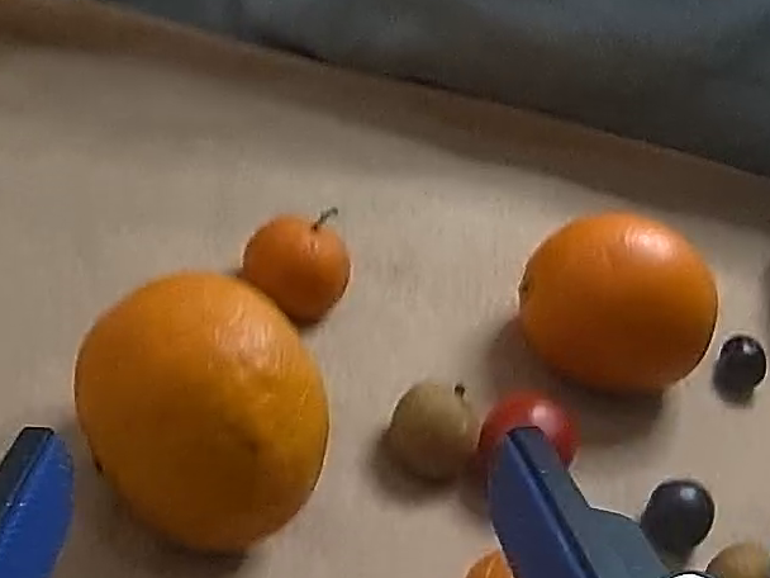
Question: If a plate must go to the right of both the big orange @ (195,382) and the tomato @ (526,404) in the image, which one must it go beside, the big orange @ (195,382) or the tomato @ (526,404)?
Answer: the tomato

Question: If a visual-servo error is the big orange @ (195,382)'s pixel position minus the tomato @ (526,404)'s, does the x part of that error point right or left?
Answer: left

